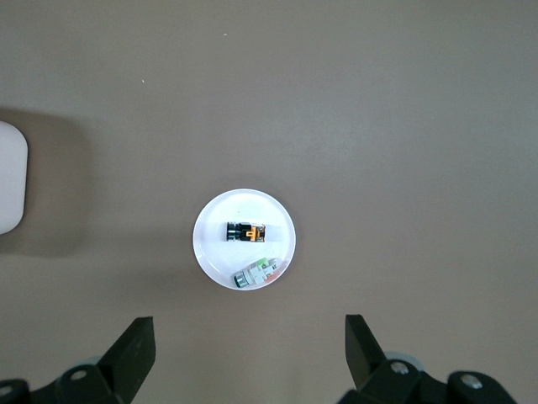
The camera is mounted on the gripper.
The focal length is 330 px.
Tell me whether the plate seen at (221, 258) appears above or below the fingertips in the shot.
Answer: The plate seen at (221, 258) appears above the fingertips in the shot.
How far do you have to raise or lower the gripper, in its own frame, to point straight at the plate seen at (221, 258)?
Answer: The gripper should go 9.2 cm down.
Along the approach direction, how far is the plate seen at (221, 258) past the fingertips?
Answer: Looks like 42.9 cm.
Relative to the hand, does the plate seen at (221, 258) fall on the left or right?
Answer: Left, that's it.
